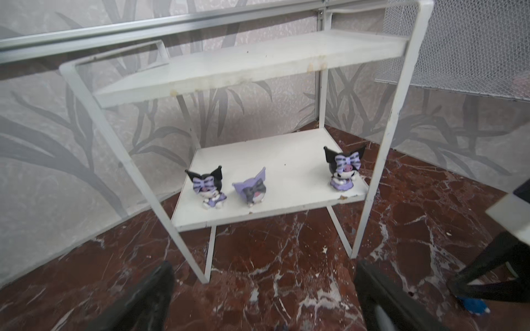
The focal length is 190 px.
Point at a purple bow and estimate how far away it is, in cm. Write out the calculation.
Position in the image: (343, 160)
Opposite edges: (336, 164), (359, 160)
Span in pixels = sqrt((359 - 336)**2 + (164 - 160)**2) = 23 px
Real span ~ 2.9 cm
Depth = focal length * real span / span in pixels = 190 * 2.9 / 23 = 24.0 cm
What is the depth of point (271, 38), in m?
0.600
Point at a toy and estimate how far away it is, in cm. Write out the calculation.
Position in the image: (251, 189)
Opposite edges: (250, 178), (261, 201)
Span in pixels = sqrt((261 - 250)**2 + (201 - 178)**2) = 25 px
Real span ~ 3.4 cm
Depth = focal length * real span / span in pixels = 190 * 3.4 / 25 = 25.8 cm
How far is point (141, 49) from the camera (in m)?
0.427
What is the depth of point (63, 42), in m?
0.338
